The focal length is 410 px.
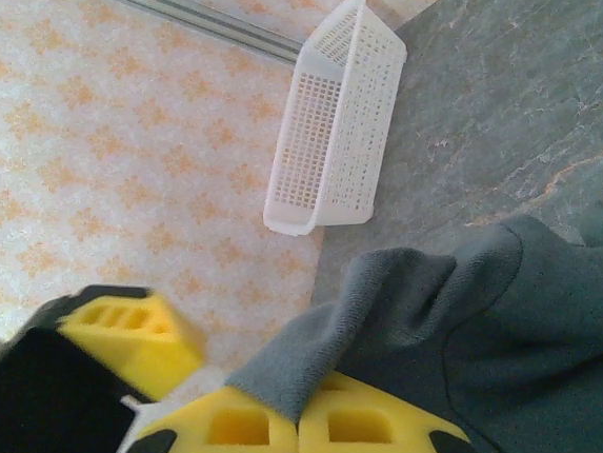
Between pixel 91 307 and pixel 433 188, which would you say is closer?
pixel 91 307

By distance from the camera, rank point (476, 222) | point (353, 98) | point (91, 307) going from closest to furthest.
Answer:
1. point (91, 307)
2. point (476, 222)
3. point (353, 98)

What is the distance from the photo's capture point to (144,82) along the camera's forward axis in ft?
2.362

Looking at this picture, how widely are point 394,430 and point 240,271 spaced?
739 millimetres

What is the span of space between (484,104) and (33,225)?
2.260ft

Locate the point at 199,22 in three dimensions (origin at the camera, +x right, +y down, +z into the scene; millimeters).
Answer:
(-181, -361, 727)

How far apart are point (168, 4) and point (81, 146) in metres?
0.287

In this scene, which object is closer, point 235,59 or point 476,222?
point 476,222

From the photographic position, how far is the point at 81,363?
7.24 inches

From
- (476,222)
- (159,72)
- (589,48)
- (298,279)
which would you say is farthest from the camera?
(298,279)

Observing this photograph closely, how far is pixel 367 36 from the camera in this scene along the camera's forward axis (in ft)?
1.823

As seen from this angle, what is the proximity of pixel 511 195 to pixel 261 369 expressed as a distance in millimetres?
369

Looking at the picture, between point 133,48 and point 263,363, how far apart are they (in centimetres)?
77.1

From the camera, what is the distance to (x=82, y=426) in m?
0.182

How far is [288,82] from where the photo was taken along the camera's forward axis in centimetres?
81.0

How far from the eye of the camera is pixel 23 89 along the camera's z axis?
2.158 feet

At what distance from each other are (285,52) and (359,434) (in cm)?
80.2

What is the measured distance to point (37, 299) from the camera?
2.213 ft

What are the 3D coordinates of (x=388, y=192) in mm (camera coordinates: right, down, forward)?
(123, -48, 581)

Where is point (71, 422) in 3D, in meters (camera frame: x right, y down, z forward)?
(-0.101, 0.086, 0.178)

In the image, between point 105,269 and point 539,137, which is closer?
point 539,137

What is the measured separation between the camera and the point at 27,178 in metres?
0.664

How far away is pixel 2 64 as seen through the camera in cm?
64.7
